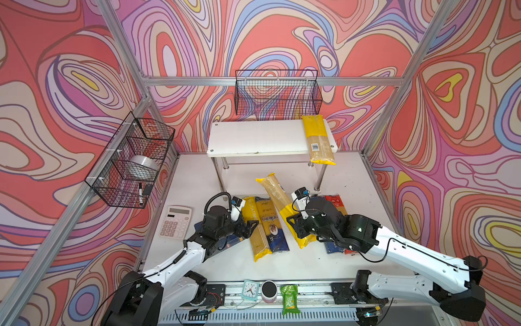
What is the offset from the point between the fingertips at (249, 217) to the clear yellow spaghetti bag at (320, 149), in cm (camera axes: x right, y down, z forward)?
26.6, -27.7, -12.0
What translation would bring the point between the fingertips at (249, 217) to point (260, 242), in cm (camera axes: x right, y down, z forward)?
4.5, 11.0, 0.6
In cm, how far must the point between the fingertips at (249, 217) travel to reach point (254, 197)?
17.1
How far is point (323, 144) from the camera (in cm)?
74.3
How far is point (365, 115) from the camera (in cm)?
109.9
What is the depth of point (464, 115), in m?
0.66
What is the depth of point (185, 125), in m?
1.12
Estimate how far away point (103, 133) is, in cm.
70.7
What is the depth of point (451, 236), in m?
0.70
